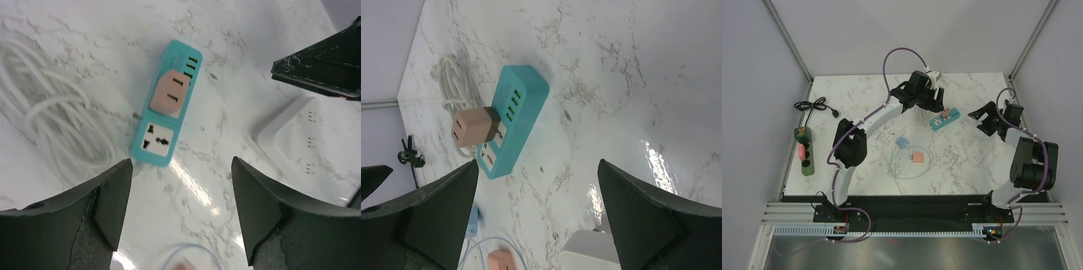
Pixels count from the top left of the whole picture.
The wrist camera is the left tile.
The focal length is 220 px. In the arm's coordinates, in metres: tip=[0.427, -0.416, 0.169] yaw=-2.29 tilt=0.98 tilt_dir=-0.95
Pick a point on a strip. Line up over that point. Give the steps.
Strip: at (176, 63)
Going straight down, the gripper lands at: (149, 157)
Error right in the picture ≈ 0.032 m
Error up in the picture ≈ 0.117 m
Picture right, in the arm's axes = (cos(yaw), sin(yaw)) = (cos(-2.29), sin(-2.29)) = (-0.659, -0.752)
Picture up, in the arm's axes = (-sin(yaw), cos(yaw)) = (0.752, -0.659)
Move = error right × picture right + error up × picture up = 0.032 × (-0.659, -0.752) + 0.117 × (0.752, -0.659) = (0.067, -0.101) m
Goal = tip + move = (0.427, -0.416) + (0.067, -0.101) = (0.494, -0.517) m
Distance to move = √(0.067² + (-0.101)²) = 0.121 m
Lined up before moving (within 0.02 m)? 0.121 ≥ 0.02, so no
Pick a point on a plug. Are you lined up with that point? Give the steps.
Plug: at (171, 93)
Going straight down, the gripper lands at: (149, 157)
Error right in the picture ≈ 0.014 m
Error up in the picture ≈ 0.066 m
Picture right, in the arm's axes = (cos(yaw), sin(yaw)) = (cos(-2.29), sin(-2.29)) = (-0.659, -0.752)
Picture up, in the arm's axes = (-sin(yaw), cos(yaw)) = (0.752, -0.659)
Move = error right × picture right + error up × picture up = 0.014 × (-0.659, -0.752) + 0.066 × (0.752, -0.659) = (0.040, -0.054) m
Goal = tip + move = (0.427, -0.416) + (0.040, -0.054) = (0.467, -0.470) m
Distance to move = √(0.040² + (-0.054)²) = 0.067 m
Lined up (within 0.02 m)? 0.067 ≥ 0.02, so no
